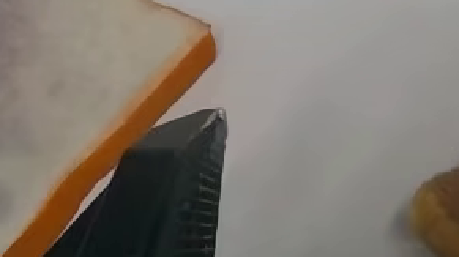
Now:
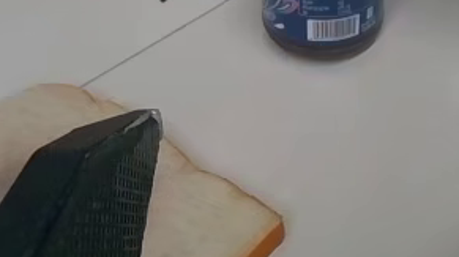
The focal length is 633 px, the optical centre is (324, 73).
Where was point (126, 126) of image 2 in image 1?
on the gripper
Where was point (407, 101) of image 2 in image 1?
out of view
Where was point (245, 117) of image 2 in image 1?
out of view
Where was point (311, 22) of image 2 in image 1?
out of view
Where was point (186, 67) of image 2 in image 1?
out of view
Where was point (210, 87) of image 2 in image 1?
out of view
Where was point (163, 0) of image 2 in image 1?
out of view
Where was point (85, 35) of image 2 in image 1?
out of view
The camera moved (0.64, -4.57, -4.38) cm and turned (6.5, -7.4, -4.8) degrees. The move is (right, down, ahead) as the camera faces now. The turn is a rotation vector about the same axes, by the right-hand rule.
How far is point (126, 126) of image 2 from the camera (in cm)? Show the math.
Same point in image 1: it moves with the camera, so can't triangulate
Depth ≈ 8.7 cm
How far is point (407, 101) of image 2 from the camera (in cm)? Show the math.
Same point in image 1: out of view, so can't triangulate
Depth ≈ 27.4 cm
